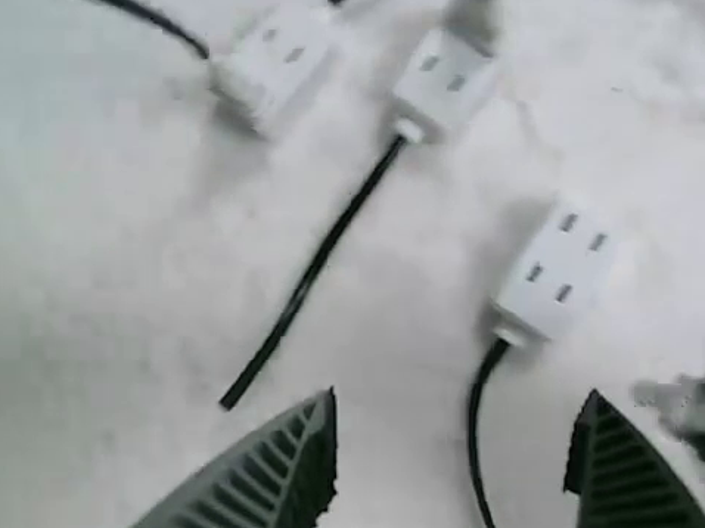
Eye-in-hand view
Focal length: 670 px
Prompt: Tell me the distance from the viewpoint to the surface at <216, 326>. (in centimetres) Answer in JSON.
Response: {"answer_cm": 24.6}

Prompt: Estimate how far from the lens the surface at <139, 58> is. (in centimetres) Answer in JSON.
Response: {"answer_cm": 24.9}

Prompt: Checking: how far is the socket at pixel <552, 275> from my camera right now? (in centimetres) Answer in JSON.
Response: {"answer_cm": 23.3}

Prompt: How much distance separates the camera from the surface at <488, 198>? (in centimetres) Answer in JSON.
Response: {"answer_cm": 23.8}

Prompt: Is the separation between the surface at <323, 216> and the camera under 14cm? Answer in JSON.
Response: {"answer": false}

